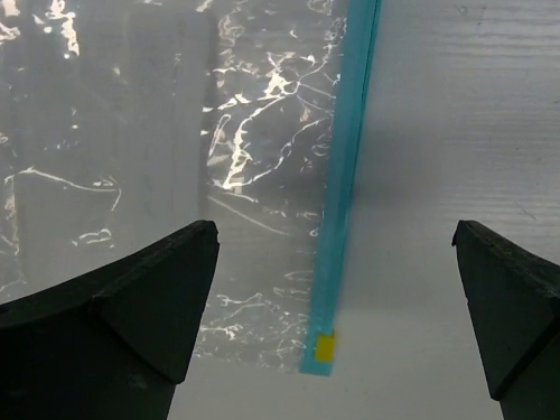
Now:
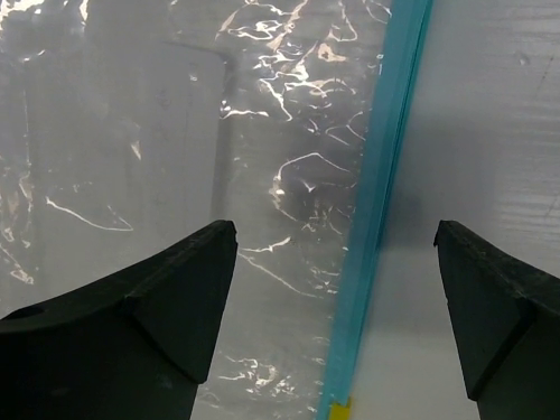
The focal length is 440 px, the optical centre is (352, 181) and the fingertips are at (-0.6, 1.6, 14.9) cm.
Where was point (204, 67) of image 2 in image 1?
[188, 26]
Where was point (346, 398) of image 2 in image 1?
[331, 328]
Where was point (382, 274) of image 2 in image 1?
[353, 227]
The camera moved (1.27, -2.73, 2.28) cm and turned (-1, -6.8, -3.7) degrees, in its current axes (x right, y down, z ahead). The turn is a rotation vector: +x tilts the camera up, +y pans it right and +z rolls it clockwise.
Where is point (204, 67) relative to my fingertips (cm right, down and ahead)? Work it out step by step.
Same point in image 1: (188, 26)
Lens distortion: small
Without the rotation = (188, 26) rotated by (1, 6.8, 3.7) degrees = (254, 15)
Parallax in y = 15 − 67 = -52 px
Pixels from centre = 15 − 181 = -166 px
Depth = (focal length × move down − pixels from centre × move ahead) ÷ parallax = (440 × (-2.73) − (-166) × 2.28) ÷ (-52) = (-1201.2 − (-378.48)) ÷ (-52) = -822.72 ÷ (-52) = 15.8 cm
Right of the camera = (x − centre x) × depth ÷ focal length = (204 − 352) × 15.8 ÷ 440 = -5.3 cm
Down from the camera = (y − centre y) × depth ÷ focal length = (67 − 181) × 15.8 ÷ 440 = -4.1 cm
Offset = (right, down, depth) − fingertips = (-5.3, -4.1, 15.8) − (-0.6, 1.6, 14.9) = (-4.7, -5.7, 0.9) cm
Between the fingers? no
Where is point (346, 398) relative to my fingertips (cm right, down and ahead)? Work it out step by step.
Same point in image 1: (331, 328)
Lens distortion: small
Without the rotation = (331, 328) rotated by (1, 6.8, 3.7) degrees = (374, 320)
Parallax in y = 320 − 398 = -78 px
Pixels from centre = 320 − 181 = 139 px
Depth = (focal length × move down − pixels from centre × move ahead) ÷ parallax = (440 × (-2.73) − 139 × 2.28) ÷ (-78) = (-1201.2 − 316.92) ÷ (-78) = -1518.12 ÷ (-78) = 19.5 cm
Right of the camera = (x − centre x) × depth ÷ focal length = (346 − 352) × 19.5 ÷ 440 = -0.3 cm
Down from the camera = (y − centre y) × depth ÷ focal length = (398 − 181) × 19.5 ÷ 440 = 9.6 cm
Offset = (right, down, depth) − fingertips = (-0.3, 9.6, 19.5) − (-0.6, 1.6, 14.9) = (0.3, 8.0, 4.6) cm
Between the fingers? no
